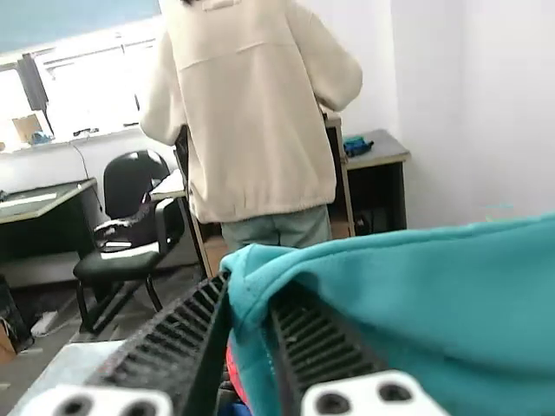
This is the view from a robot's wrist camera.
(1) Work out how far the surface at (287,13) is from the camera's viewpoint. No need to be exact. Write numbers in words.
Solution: eighty-six centimetres
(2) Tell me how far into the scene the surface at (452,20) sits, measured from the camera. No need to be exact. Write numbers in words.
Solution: one hundred forty-six centimetres
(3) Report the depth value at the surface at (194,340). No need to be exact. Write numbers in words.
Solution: nine centimetres
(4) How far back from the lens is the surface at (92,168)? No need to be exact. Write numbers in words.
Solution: two hundred thirty-three centimetres
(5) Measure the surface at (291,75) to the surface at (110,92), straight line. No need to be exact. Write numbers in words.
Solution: one hundred seventy-nine centimetres
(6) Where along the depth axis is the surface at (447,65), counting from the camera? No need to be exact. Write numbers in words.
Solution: one hundred fifty-four centimetres
